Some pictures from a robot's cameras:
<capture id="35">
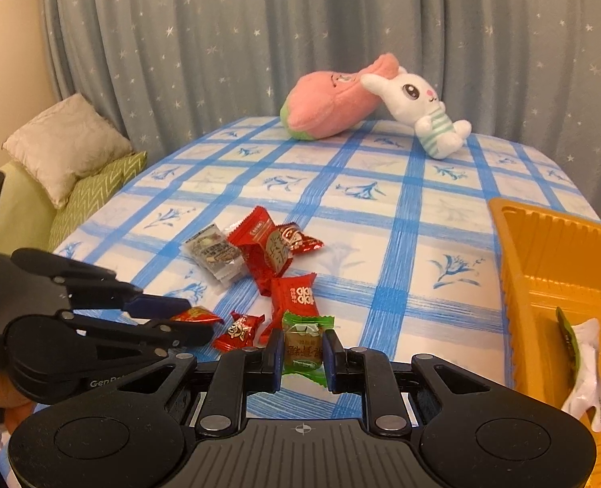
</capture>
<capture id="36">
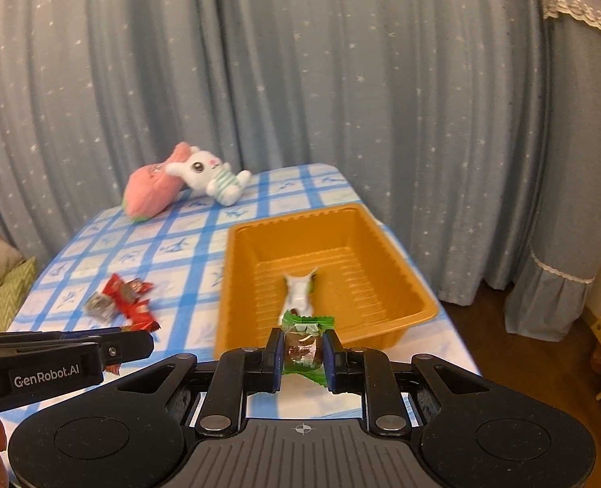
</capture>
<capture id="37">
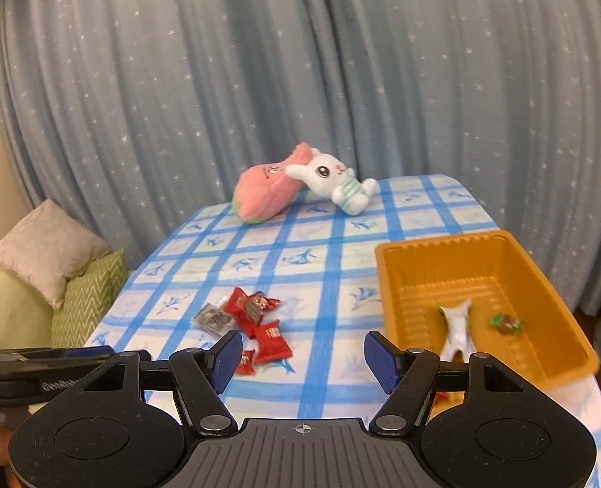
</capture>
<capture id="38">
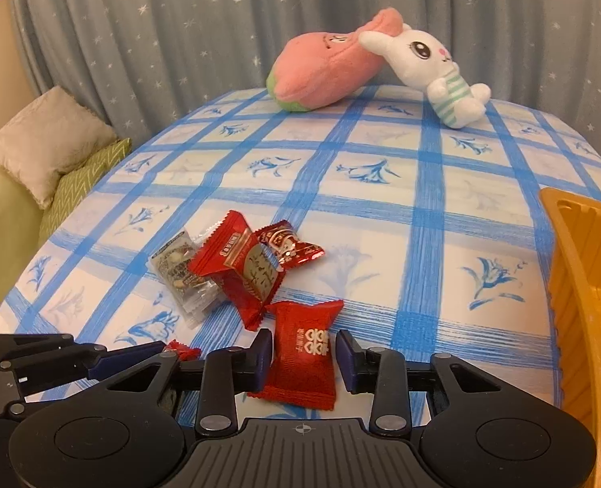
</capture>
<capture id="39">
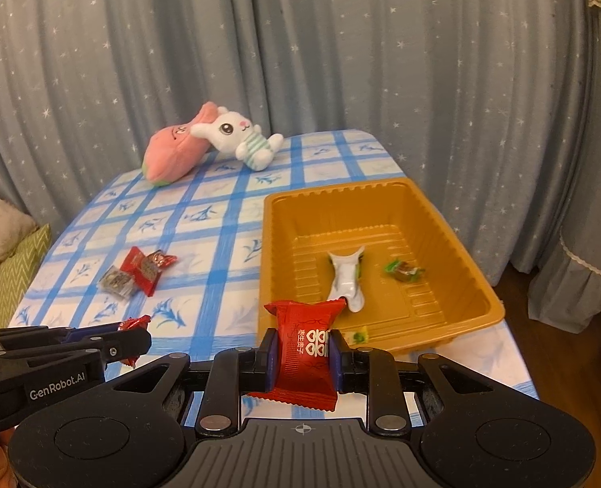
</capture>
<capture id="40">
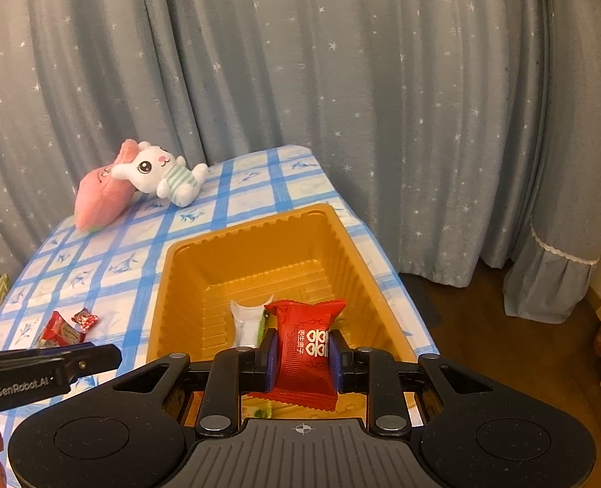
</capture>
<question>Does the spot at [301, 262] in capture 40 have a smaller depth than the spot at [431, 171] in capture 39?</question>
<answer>yes</answer>
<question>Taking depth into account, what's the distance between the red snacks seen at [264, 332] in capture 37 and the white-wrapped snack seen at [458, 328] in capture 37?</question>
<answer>244 mm</answer>
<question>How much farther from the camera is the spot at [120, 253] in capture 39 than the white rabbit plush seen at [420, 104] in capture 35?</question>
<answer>73 mm</answer>
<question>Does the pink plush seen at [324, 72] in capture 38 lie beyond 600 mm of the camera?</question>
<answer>no</answer>
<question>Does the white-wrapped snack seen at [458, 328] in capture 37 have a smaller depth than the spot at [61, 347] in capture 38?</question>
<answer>no</answer>
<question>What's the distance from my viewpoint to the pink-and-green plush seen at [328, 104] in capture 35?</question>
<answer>472 mm</answer>
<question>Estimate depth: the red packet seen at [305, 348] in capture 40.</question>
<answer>127 mm</answer>
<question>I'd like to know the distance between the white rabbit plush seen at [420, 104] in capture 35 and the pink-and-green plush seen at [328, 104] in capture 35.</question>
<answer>154 mm</answer>
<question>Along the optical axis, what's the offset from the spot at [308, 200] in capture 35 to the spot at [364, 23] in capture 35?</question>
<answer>252 mm</answer>
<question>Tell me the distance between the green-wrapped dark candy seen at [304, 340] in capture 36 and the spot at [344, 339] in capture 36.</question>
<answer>135 mm</answer>
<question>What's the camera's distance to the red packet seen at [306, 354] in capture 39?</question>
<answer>126 mm</answer>
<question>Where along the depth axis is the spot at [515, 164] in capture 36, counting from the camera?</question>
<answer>995 mm</answer>
